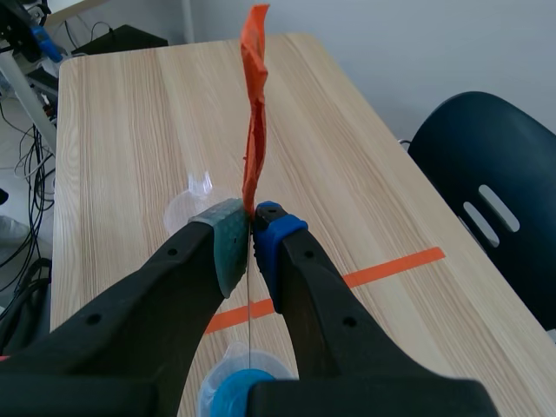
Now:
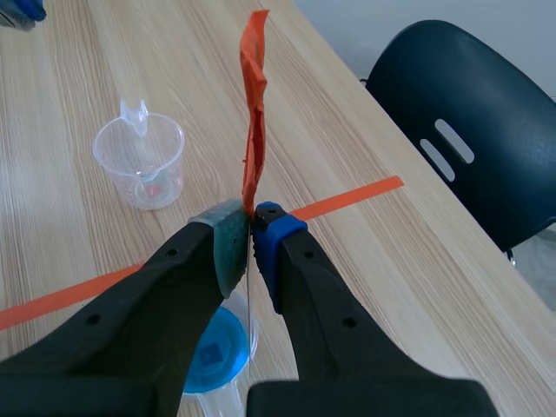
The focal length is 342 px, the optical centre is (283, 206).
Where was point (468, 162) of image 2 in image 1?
[514, 230]
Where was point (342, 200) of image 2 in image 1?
[384, 269]
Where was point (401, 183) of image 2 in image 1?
[443, 255]
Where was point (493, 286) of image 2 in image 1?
[539, 371]
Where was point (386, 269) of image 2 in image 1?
[425, 344]
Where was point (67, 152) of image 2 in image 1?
[137, 212]
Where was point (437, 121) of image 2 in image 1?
[481, 186]
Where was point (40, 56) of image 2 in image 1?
[120, 122]
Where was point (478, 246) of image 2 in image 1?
[522, 325]
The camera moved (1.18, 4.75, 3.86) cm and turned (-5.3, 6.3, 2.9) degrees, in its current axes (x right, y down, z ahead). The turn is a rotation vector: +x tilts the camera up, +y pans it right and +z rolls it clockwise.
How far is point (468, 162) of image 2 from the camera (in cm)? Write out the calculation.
Same point in image 1: (514, 230)
Lens distortion: small
Without the rotation = (514, 230) rotated by (5.3, -6.3, -2.9) degrees = (463, 188)
Disparity in y = 188 − 162 = 26 px
Pixels from centre = 188 − 206 = -18 px
Depth = (focal length × move down − pixels from centre × move ahead) / disparity = (342 × 4.75 − (-18) × 3.86) / 26 = (1624.5 − (-69.48)) / 26 = 1693.98 / 26 = 65.2 cm
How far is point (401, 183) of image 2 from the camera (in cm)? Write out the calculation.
Same point in image 1: (443, 255)
Lens distortion: small
Without the rotation = (443, 255) rotated by (5.3, -6.3, -2.9) degrees = (400, 215)
Disparity in y = 215 − 183 = 32 px
Pixels from centre = 215 − 206 = 9 px
Depth = (focal length × move down − pixels from centre × move ahead) / disparity = (342 × 4.75 − 9 × 3.86) / 32 = (1624.5 − 34.74) / 32 = 1589.76 / 32 = 49.7 cm
